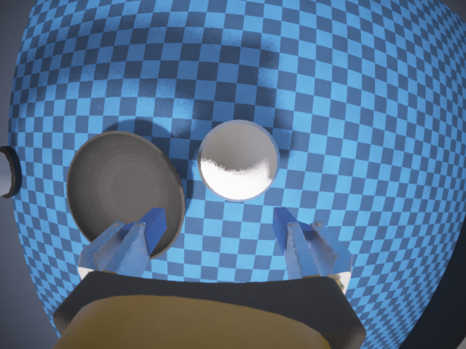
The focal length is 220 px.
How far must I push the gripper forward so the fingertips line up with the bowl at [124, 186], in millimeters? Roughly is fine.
Roughly 98mm ahead of the tips.

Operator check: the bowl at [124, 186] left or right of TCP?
Left.

